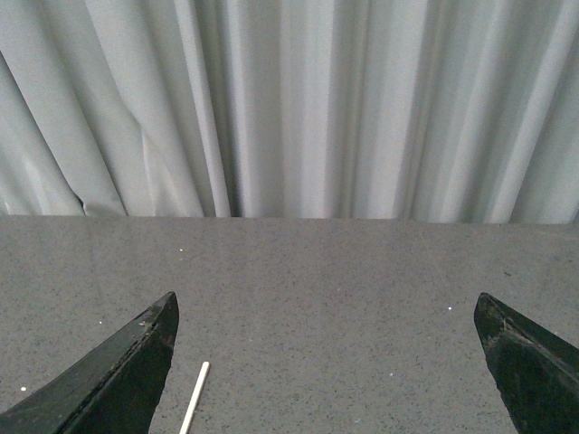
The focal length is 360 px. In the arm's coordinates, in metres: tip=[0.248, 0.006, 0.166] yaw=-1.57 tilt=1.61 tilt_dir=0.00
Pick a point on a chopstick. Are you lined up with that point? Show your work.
Chopstick: pixel (194, 400)
Going straight down, the gripper lands: below the picture
Offset right in the picture ~ -0.115 m
Offset up in the picture ~ 0.163 m
Picture right, in the arm's axes = (cos(yaw), sin(yaw)) = (cos(-1.57), sin(-1.57)) = (0.001, -1.000)
Picture up, in the arm's axes = (-sin(yaw), cos(yaw)) = (1.000, 0.001)
Move = offset right * picture right + offset up * picture up = -0.115 * (0.001, -1.000) + 0.163 * (1.000, 0.001) = (0.163, 0.115) m
Target = tip + move = (0.248, 0.006) + (0.163, 0.115) = (0.411, 0.121) m
Distance to move = sqrt(0.163**2 + 0.115**2) = 0.199 m
Lined up (within 0.02 m)? 0.199 >= 0.02, so no
